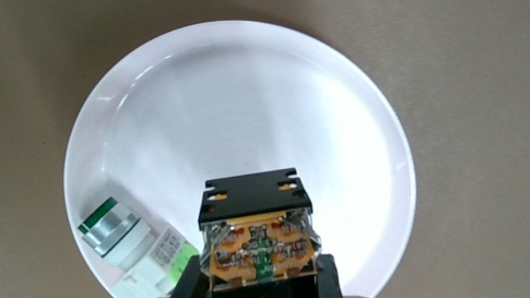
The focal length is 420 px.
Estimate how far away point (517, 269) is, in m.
0.248
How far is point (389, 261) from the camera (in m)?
0.229
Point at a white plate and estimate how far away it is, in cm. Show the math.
Location: (219, 98)
Opposite edges: (67, 152), (411, 161)
Span in the image = √((411 - 67)² + (161 - 152)²) = 344 px
Actual span ≈ 17.8 cm
Distance = focal length · actual span / span in the image = 420 · 17.8 / 344 = 21.7 cm
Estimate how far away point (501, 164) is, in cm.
23.5
